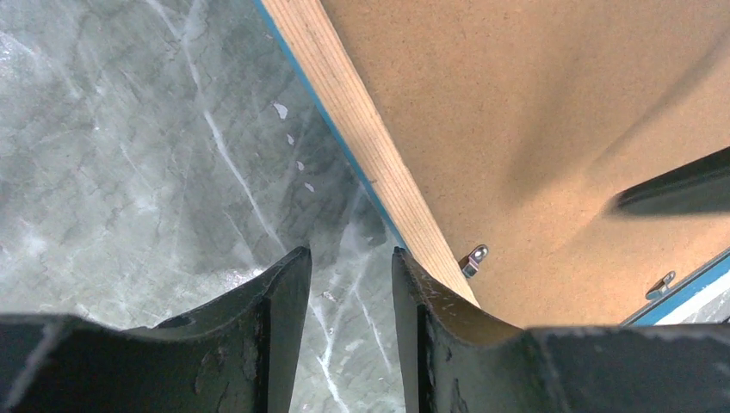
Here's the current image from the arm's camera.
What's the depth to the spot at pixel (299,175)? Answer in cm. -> It's 13.9 centimetres away.
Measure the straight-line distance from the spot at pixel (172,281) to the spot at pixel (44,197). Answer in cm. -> Somewhere around 4.9 centimetres.
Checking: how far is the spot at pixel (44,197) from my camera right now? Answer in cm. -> Depth: 11.7 centimetres.
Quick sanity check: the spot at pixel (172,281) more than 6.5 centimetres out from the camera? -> Yep.
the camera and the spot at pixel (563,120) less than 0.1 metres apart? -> Nope.
